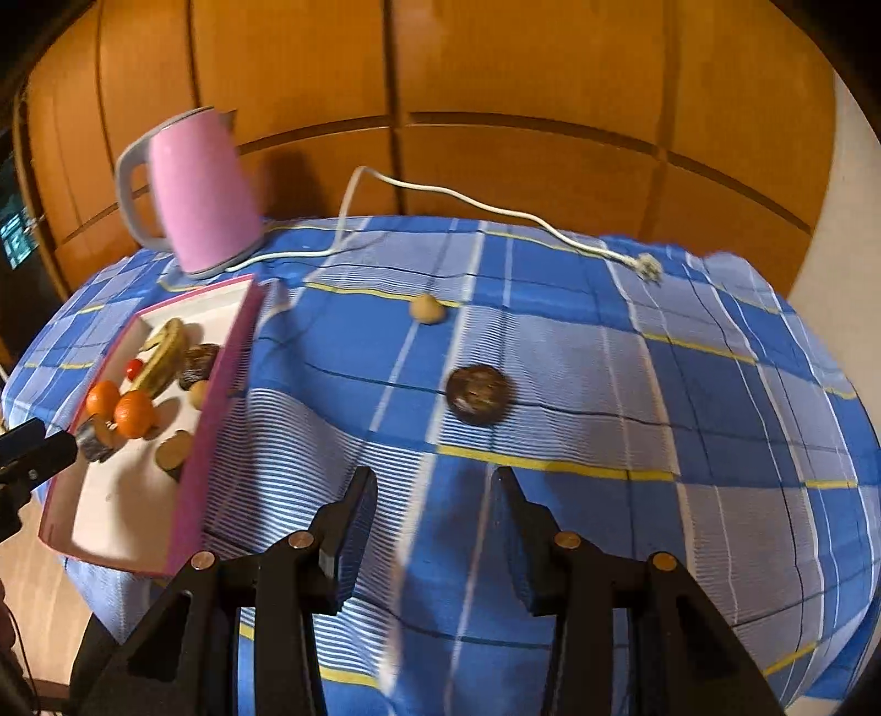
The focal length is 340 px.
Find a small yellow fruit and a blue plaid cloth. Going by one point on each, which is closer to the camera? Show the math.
Small yellow fruit: pixel (427, 309), depth ≈ 28.1 cm
Blue plaid cloth: pixel (680, 416), depth ≈ 21.5 cm
Depths: 21.5 < 28.1
Closer: blue plaid cloth
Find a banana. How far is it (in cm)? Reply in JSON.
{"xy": [166, 359], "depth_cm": 23.8}
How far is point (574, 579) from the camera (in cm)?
6.1
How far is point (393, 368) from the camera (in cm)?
25.6
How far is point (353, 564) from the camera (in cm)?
7.8
